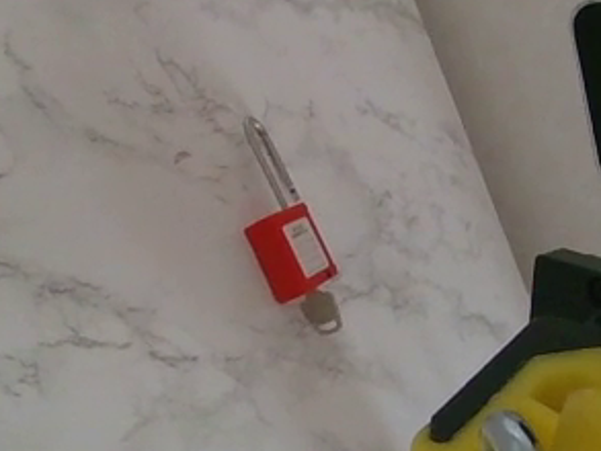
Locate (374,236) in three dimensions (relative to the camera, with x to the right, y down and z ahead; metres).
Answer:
(0.049, 0.007, 0.549)

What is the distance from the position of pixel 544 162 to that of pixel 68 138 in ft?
1.791

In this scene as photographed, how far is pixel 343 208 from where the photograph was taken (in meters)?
0.529

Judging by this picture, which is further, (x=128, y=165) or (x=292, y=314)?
(x=292, y=314)

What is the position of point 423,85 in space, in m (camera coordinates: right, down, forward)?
(0.109, -0.126, 0.726)

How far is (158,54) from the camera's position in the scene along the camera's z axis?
1.402ft

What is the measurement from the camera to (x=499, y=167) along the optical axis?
805mm

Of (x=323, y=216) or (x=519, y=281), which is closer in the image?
(x=323, y=216)

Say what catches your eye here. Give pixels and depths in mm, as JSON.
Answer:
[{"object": "small red padlock", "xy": [288, 249], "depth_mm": 425}]

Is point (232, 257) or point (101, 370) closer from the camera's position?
point (101, 370)

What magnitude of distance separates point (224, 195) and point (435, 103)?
359 mm

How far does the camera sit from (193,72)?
0.448 metres

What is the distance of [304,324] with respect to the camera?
1.463 feet

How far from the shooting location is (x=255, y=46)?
514mm

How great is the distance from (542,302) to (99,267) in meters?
0.212

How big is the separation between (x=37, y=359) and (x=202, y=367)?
9.0 centimetres

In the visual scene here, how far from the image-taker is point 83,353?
31.7 centimetres

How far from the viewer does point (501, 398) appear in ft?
0.465
